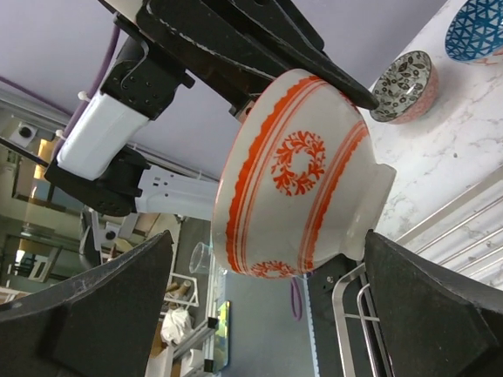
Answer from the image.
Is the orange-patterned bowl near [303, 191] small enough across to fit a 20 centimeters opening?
yep

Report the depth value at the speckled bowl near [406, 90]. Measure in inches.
22.0

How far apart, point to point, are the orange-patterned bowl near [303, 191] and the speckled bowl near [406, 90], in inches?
19.7

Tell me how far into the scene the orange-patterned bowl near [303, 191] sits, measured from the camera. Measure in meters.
0.136

